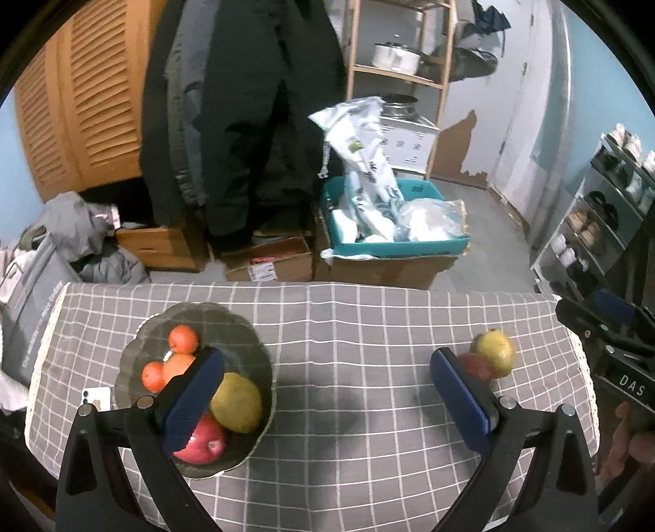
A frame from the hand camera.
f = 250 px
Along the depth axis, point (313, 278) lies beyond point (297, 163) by 26 cm.
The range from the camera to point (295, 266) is 76 cm.
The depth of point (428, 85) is 55 cm.
